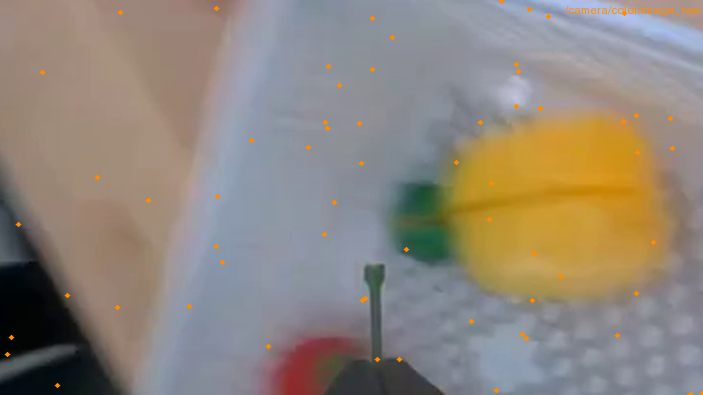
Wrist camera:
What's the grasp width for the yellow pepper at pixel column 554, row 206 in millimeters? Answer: 57
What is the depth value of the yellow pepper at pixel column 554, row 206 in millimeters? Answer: 148
